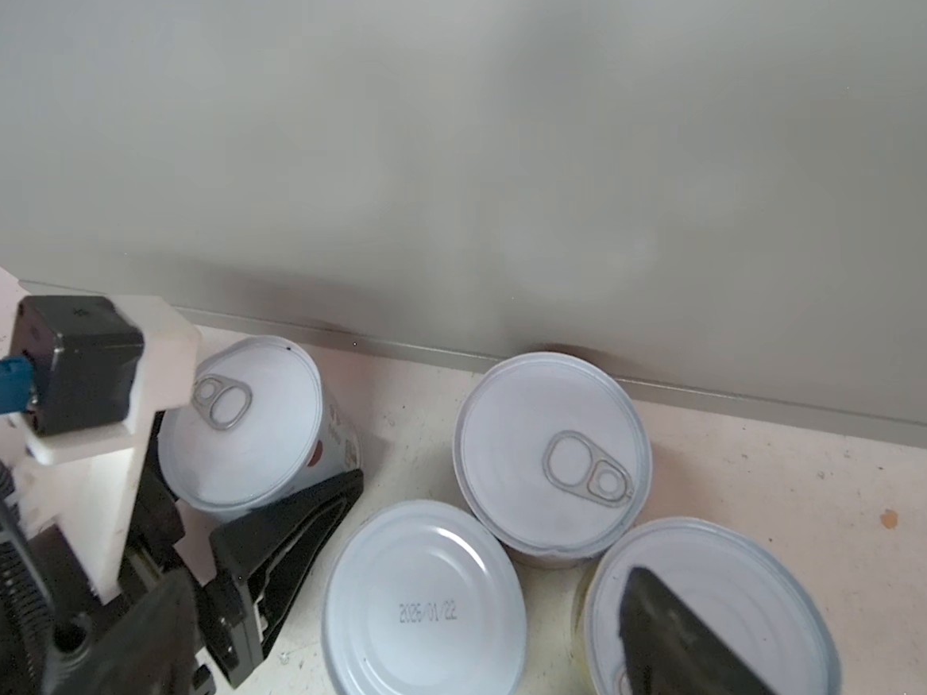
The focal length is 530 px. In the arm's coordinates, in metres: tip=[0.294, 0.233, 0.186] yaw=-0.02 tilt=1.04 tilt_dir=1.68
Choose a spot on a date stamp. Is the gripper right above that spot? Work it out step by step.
Date stamp: at (428, 613)
Where the gripper would land: (462, 625)
Offset right in the picture ≈ -0.011 m
Offset up in the picture ≈ 0.004 m
Picture right, in the arm's axes = (cos(yaw), sin(yaw)) = (cos(-0.02), sin(-0.02)) = (1.000, -0.020)
Picture up, in the arm's axes = (-sin(yaw), cos(yaw)) = (0.020, 1.000)
Move = offset right · picture right + offset up · picture up = -0.011 · (1.000, -0.020) + 0.004 · (0.020, 1.000) = (-0.011, 0.004) m
Goal = tip + move = (0.294, 0.233) + (-0.011, 0.004) = (0.283, 0.237) m
Length of the move = √((-0.011)² + 0.004²) = 0.012 m
Lined up (within 0.02 m)? 0.012 < 0.02, so yes
